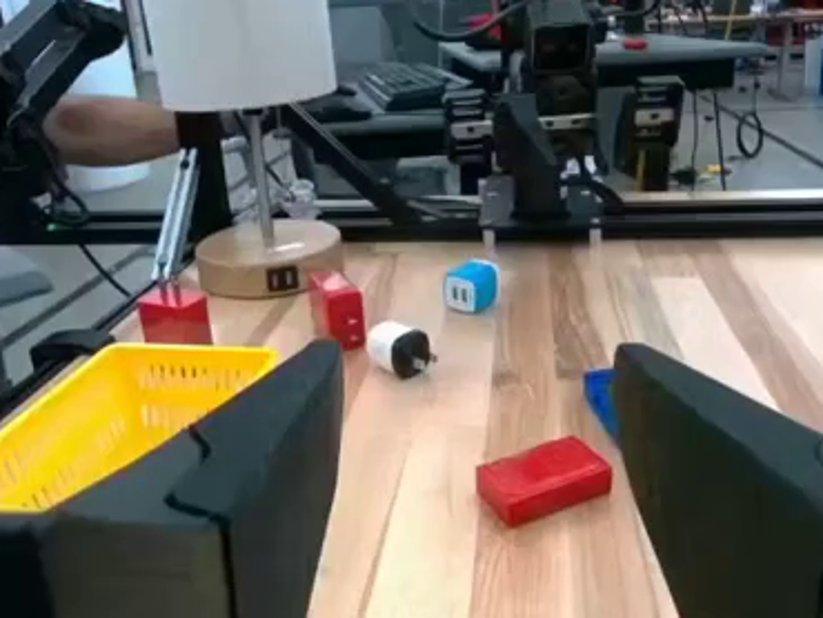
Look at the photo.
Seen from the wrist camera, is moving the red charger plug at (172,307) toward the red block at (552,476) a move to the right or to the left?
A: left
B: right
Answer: B: right
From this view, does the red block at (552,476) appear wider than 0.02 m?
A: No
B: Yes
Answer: B: Yes
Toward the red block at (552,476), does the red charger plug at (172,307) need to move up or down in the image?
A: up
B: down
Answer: B: down
